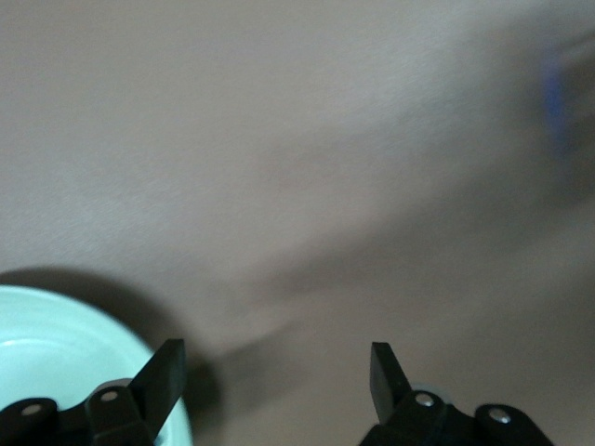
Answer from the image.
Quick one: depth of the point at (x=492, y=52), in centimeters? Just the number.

22.2

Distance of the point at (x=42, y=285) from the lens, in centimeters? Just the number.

21.1

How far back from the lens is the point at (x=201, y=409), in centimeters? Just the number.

22.9

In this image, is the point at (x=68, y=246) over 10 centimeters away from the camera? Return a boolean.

True

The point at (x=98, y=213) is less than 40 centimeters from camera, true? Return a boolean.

True

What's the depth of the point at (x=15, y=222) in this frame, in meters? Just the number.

0.206

